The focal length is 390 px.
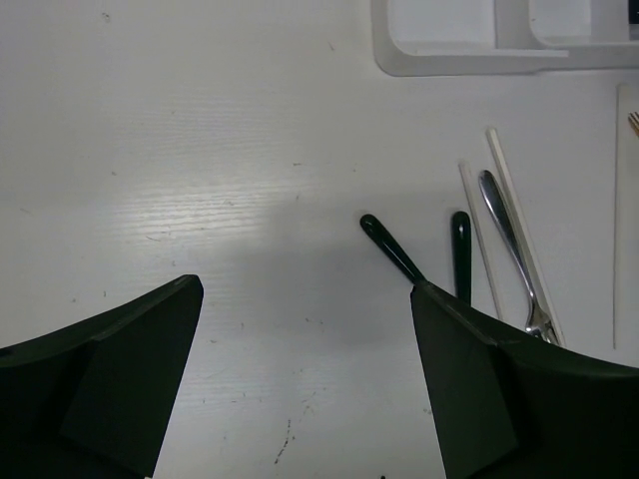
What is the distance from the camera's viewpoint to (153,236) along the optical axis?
0.301 m

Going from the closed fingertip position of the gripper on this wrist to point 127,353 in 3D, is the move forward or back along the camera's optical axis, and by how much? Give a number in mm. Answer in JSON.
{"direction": "back", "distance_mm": 54}

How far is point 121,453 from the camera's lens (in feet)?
0.309

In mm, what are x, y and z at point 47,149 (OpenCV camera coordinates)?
(-203, -70, 290)

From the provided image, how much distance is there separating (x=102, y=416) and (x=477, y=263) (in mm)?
305

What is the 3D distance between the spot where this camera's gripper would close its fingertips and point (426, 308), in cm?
4.6

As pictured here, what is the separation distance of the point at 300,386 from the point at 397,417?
8.9cm

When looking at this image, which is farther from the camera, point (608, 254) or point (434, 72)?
point (608, 254)

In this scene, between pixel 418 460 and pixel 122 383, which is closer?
pixel 122 383

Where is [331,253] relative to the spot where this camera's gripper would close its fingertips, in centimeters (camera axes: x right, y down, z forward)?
(1.6, -0.8, 16.7)

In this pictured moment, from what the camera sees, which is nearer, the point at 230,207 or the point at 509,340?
the point at 509,340

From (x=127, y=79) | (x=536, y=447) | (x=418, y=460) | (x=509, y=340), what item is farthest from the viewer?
(x=418, y=460)

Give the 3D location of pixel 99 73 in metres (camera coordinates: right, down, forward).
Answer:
(-0.165, -0.127, 0.290)

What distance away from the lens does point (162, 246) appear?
30.3 cm

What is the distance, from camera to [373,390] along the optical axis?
327mm

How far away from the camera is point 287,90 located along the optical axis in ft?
1.003

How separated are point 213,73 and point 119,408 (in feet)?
0.884

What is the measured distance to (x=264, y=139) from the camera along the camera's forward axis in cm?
30.6

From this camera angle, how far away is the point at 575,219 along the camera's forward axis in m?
0.338

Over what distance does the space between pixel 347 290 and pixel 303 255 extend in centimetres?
4.7

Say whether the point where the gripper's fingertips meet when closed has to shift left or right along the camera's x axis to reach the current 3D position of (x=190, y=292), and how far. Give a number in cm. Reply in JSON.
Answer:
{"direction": "left", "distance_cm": 4.0}

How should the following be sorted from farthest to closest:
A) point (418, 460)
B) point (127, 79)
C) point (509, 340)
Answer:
point (418, 460)
point (127, 79)
point (509, 340)

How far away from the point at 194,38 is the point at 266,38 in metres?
0.054

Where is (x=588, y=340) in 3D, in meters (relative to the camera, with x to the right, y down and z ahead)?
(0.240, 0.087, 0.346)

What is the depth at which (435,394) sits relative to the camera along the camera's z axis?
12.1cm

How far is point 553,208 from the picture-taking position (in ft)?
1.100

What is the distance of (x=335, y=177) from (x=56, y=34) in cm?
23.2
